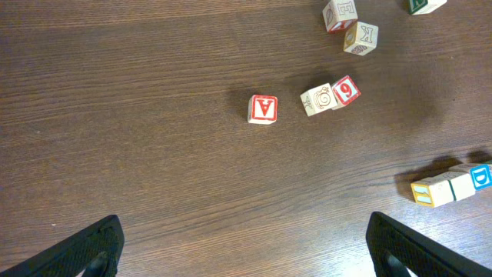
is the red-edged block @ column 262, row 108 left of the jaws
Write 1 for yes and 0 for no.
0
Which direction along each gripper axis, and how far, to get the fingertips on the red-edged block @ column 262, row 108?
right 19 mm, down 24 mm and forward 209 mm
